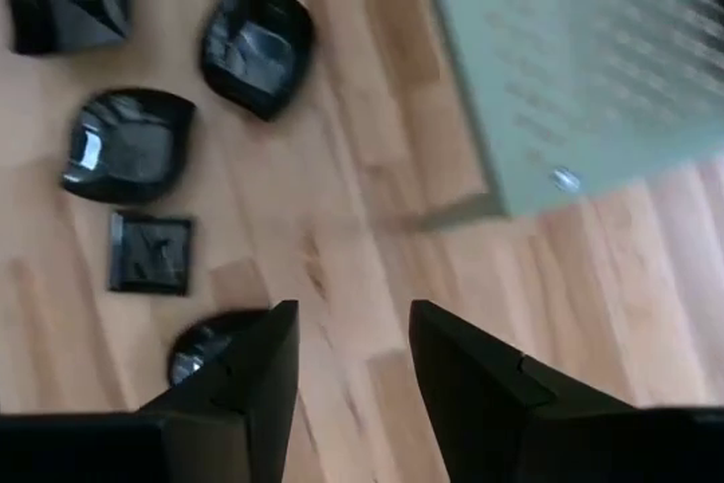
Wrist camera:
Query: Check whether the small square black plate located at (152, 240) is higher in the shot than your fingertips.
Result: Yes.
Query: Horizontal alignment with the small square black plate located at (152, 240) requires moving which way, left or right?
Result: The small square black plate located at (152, 240)? left.
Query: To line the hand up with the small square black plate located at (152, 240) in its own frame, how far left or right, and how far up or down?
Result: Shift 14 cm left and 6 cm down.
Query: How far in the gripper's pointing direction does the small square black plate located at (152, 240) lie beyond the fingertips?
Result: 21 cm.
